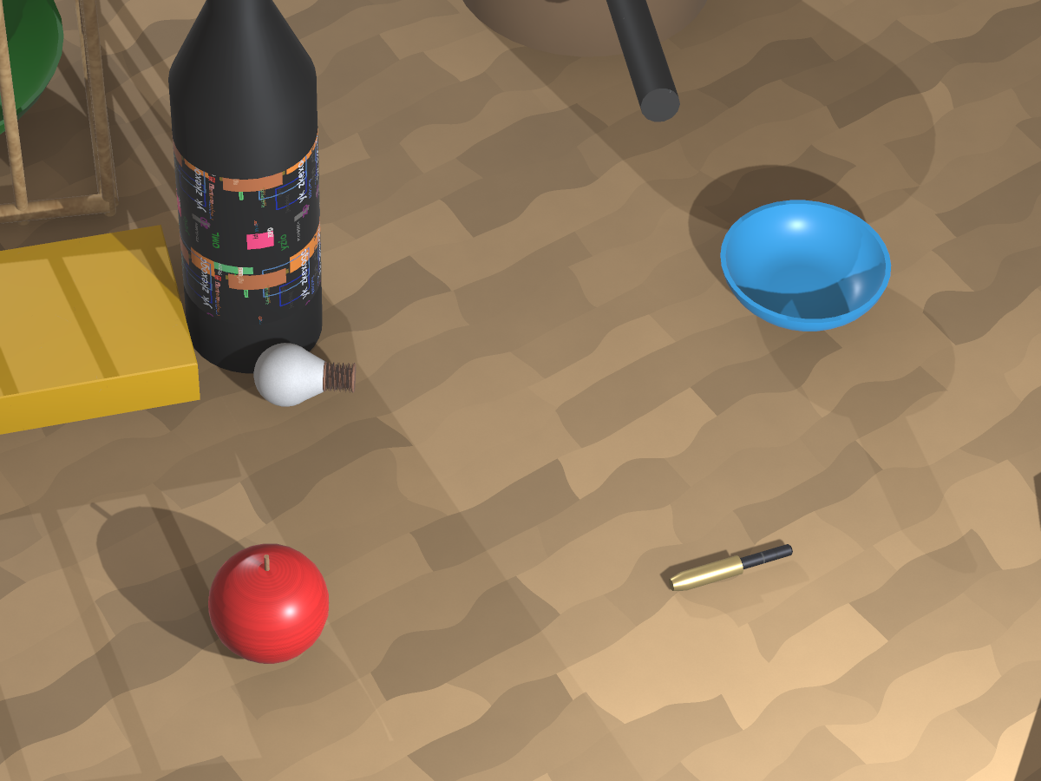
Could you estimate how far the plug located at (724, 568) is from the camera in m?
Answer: 1.56 meters.
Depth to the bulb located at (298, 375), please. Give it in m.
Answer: 1.62 meters.
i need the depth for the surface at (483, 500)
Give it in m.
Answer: 1.60 meters.
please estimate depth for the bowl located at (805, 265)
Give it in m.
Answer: 1.72 meters.
